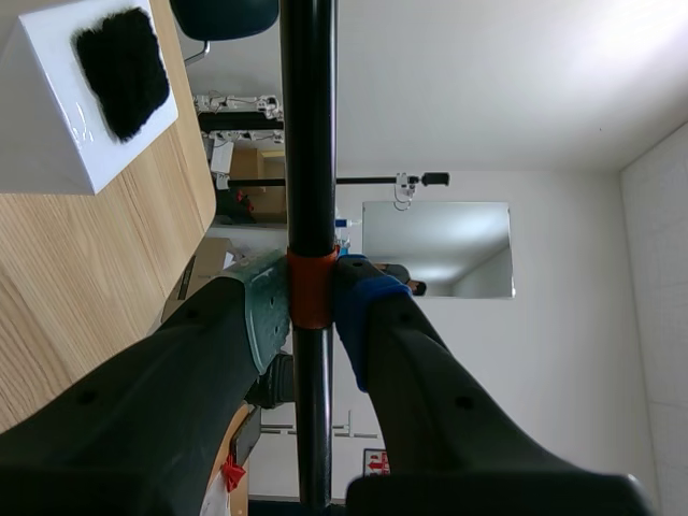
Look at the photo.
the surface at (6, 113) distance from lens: 25 cm
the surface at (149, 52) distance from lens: 33 cm
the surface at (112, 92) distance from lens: 29 cm
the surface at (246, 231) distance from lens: 248 cm
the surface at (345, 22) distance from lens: 152 cm
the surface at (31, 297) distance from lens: 33 cm
